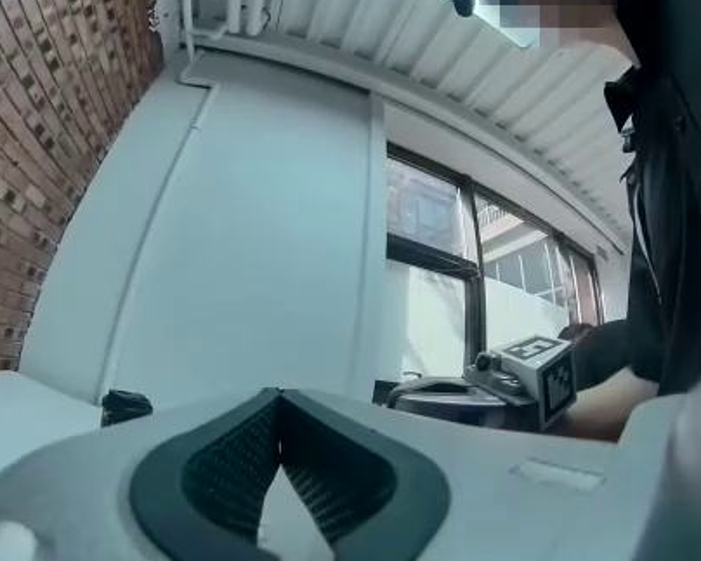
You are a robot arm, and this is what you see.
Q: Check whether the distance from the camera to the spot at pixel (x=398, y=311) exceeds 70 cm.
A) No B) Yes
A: B) Yes
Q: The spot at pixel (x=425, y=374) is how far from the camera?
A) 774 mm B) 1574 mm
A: B) 1574 mm
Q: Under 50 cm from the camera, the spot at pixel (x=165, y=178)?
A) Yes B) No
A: B) No
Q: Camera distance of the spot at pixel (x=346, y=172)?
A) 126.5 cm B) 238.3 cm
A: A) 126.5 cm
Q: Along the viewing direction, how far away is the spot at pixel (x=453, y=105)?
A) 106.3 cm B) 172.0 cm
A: B) 172.0 cm
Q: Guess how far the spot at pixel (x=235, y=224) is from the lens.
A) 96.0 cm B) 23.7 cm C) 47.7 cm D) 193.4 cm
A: A) 96.0 cm
